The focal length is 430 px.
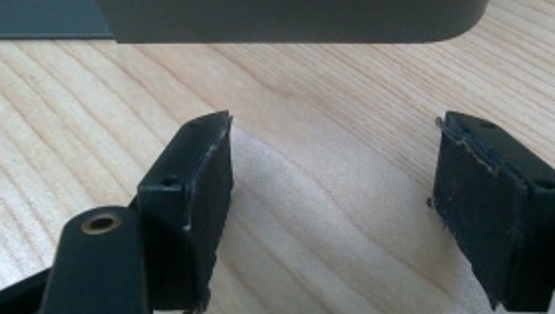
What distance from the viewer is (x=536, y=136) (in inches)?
4.49

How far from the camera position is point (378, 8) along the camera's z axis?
118 mm

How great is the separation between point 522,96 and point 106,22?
122 mm

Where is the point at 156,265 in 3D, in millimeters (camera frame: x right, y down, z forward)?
(-19, 17, 69)

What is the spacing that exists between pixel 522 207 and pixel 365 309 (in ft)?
0.149

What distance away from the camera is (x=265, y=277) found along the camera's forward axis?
0.101 meters

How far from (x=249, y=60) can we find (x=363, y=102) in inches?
1.42

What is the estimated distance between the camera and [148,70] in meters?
0.128

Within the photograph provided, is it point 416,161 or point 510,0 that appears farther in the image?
point 510,0

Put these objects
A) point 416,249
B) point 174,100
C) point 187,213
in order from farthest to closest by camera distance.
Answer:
point 174,100
point 416,249
point 187,213

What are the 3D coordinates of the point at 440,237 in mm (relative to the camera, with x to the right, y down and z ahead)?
(39, 19, 103)

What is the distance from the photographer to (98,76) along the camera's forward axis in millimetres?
128

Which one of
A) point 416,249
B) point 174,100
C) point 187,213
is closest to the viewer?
point 187,213

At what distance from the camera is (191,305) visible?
0.070m

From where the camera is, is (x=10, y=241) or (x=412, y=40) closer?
(x=10, y=241)

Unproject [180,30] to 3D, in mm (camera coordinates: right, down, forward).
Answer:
(-29, -38, 127)

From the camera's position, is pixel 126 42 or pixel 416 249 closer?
pixel 416 249

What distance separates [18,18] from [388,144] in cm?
12.2

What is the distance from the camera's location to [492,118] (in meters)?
0.117

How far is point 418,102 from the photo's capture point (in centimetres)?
12.0

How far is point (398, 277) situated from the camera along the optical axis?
100 mm

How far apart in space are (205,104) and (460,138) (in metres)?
0.070

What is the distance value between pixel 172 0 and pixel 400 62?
2.68 inches
